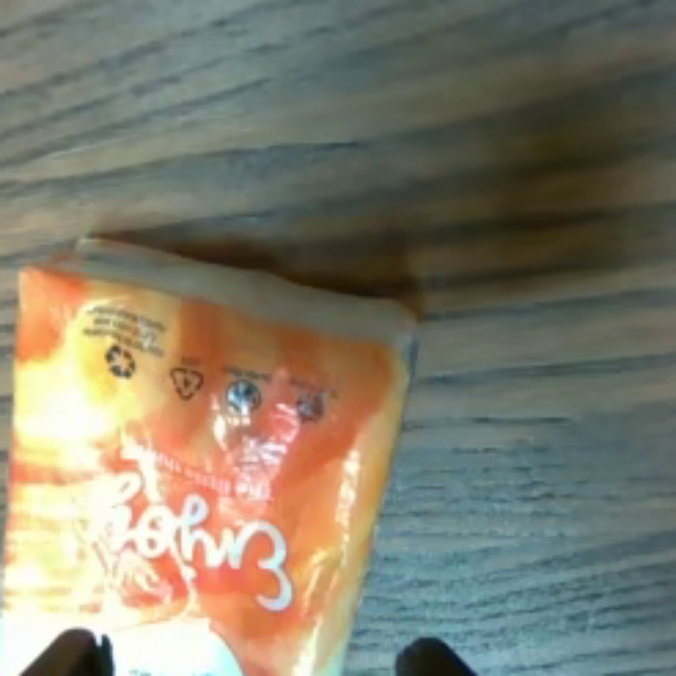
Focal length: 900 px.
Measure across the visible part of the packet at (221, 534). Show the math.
True size ≈ 5.0 cm
Endpoints: (9, 489), (364, 565)
Size in the image = sqrt((364 - 9)^2 + (565 - 489)^2) = 363 px
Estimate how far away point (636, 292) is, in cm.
12.2
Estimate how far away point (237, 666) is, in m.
0.122
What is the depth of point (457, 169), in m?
0.122
